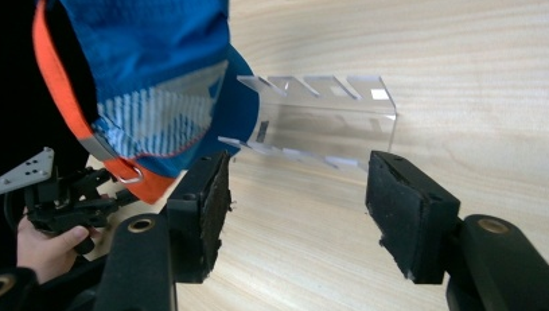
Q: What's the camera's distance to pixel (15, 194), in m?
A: Around 0.361 m
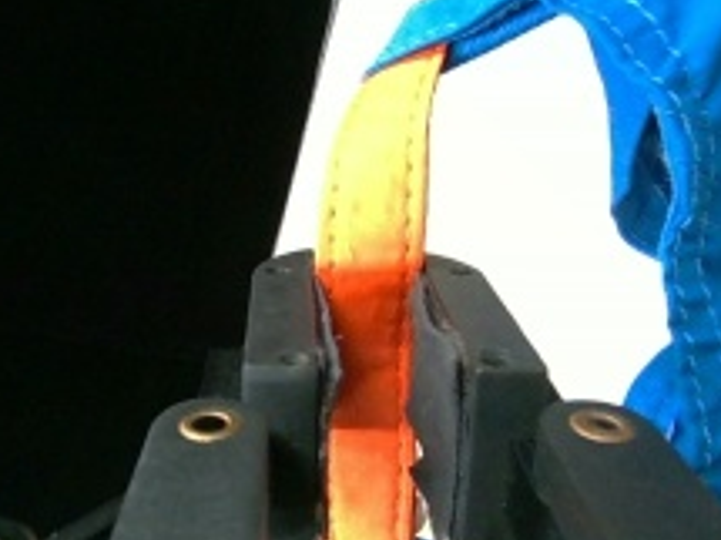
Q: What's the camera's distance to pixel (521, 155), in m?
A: Around 0.460 m
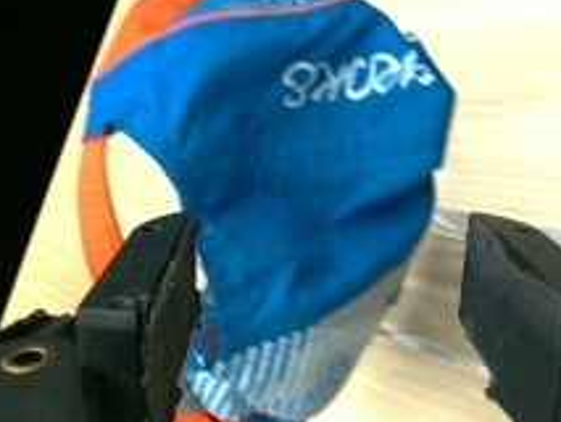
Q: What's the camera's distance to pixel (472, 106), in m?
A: Around 0.347 m
